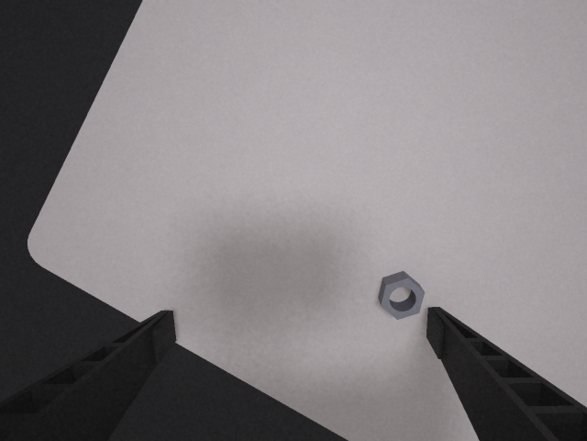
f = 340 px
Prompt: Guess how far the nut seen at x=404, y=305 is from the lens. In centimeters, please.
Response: ~13.6cm

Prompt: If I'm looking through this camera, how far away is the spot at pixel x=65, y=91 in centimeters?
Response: ~13.8cm

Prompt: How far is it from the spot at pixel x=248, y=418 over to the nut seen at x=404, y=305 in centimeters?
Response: ~9.4cm

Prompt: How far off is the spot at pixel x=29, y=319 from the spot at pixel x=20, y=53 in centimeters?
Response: ~11.1cm

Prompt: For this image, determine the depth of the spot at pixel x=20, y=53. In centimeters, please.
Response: ~13.7cm

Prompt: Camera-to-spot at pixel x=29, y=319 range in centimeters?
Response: ~16.3cm

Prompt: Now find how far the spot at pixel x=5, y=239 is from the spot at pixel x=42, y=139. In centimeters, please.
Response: ~4.7cm

